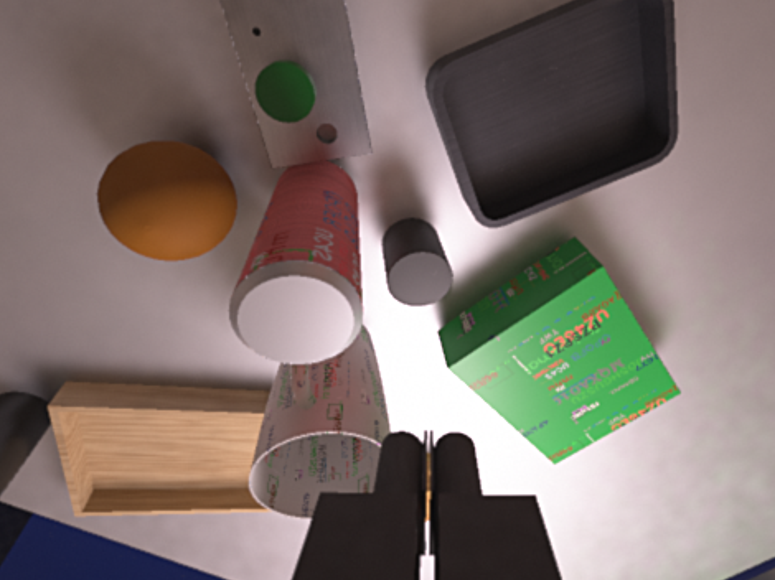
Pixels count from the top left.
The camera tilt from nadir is 35 deg.
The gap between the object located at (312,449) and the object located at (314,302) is 1.5 inches.
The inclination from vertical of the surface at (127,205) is 66 deg.
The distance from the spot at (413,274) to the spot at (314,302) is 4.3 inches.
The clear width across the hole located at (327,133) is 0.5 inches.
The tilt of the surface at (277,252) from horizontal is 90 deg.
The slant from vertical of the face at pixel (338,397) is 2 deg.
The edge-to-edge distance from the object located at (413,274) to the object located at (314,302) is 1.1 inches.
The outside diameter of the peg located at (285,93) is 1.1 inches.
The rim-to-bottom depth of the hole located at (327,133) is 0.3 inches.
